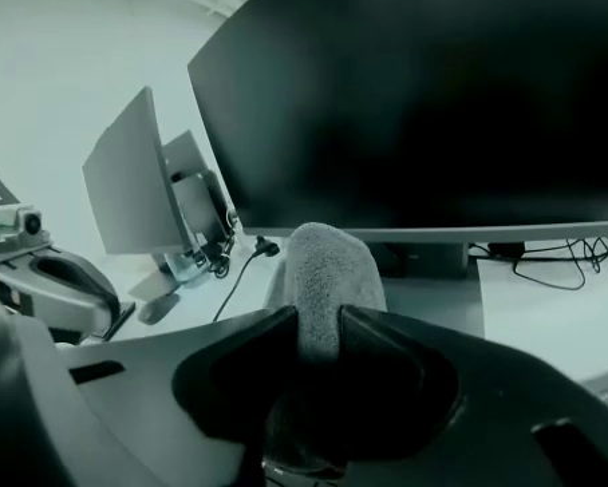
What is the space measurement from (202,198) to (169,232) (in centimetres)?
27.1

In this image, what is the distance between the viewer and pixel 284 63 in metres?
0.162

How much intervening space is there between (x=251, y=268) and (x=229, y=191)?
21.1 cm

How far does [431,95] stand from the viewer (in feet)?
0.384

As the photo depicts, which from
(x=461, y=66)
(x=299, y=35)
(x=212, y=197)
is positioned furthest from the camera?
(x=212, y=197)

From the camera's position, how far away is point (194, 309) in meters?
0.402

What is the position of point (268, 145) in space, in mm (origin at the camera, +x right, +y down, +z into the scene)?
(-47, -123, 236)

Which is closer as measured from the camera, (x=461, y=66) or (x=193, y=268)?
(x=461, y=66)

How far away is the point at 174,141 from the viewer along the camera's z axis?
71.2 centimetres

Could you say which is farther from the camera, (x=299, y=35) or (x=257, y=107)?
(x=257, y=107)

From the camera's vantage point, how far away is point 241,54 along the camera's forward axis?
0.582 ft

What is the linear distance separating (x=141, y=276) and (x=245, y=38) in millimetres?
779

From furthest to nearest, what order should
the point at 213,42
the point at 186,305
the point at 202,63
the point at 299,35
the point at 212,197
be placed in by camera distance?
the point at 212,197 → the point at 186,305 → the point at 202,63 → the point at 213,42 → the point at 299,35

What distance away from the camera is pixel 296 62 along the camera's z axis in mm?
155

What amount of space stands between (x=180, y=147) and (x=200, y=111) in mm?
592

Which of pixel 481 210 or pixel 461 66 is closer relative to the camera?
pixel 461 66

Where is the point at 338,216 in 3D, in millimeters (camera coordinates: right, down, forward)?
(41, -32, 238)

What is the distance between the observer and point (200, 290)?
0.460 metres

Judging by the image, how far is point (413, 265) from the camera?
280mm

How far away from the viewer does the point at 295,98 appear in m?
0.181

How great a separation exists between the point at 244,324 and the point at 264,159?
0.741 ft

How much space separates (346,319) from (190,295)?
1.534 ft

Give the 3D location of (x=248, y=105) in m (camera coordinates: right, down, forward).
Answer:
(-0.074, -0.173, 0.217)
